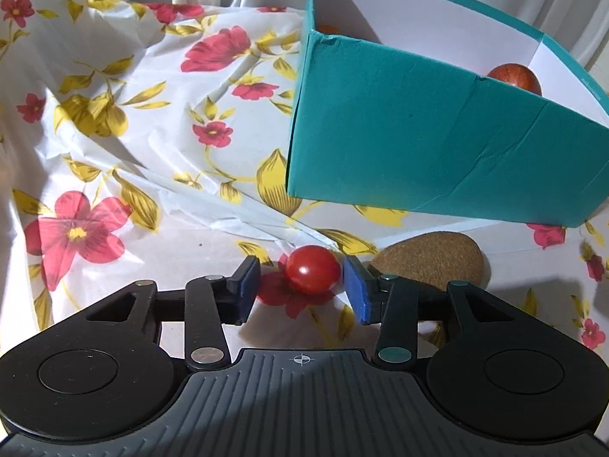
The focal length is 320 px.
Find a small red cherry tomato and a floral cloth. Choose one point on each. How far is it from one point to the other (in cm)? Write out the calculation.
Small red cherry tomato: at (313, 270), depth ~ 15.3 cm
Floral cloth: at (100, 127), depth ~ 21.3 cm
Difference across the image ~ 18.6 cm
Depth difference = 21.3 - 15.3 = 6.0 cm
Total distance = sqrt(difference across the image**2 + depth difference**2) = sqrt(18.6**2 + 6.0**2) = 19.5 cm
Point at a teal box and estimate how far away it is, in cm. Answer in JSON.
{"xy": [449, 144], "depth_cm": 15.6}
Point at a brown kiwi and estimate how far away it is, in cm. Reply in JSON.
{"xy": [432, 261], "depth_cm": 14.5}
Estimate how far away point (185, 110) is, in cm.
23.7
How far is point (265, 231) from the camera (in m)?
0.179
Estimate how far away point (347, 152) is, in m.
0.169
